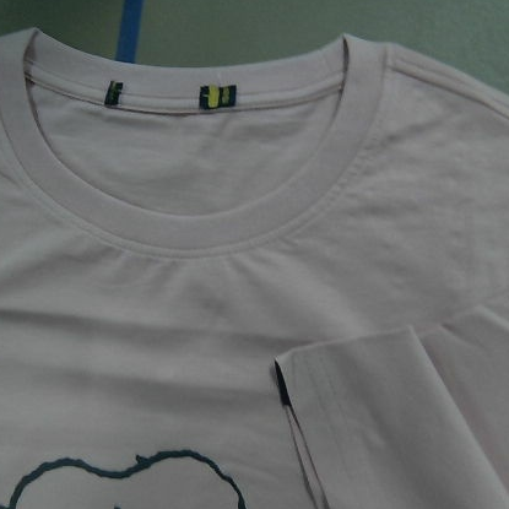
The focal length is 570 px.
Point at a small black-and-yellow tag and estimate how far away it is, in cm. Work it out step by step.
Location: (215, 96)
Endpoints: (199, 96), (234, 96)
Apparent span = 234 - 199 = 35 px
Real span ≈ 1.7 cm
Depth = focal length · real span / apparent span = 570 · 1.7 / 35 = 27.7 cm
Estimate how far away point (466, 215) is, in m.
0.241
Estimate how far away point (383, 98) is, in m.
0.257
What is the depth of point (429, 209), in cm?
24.4
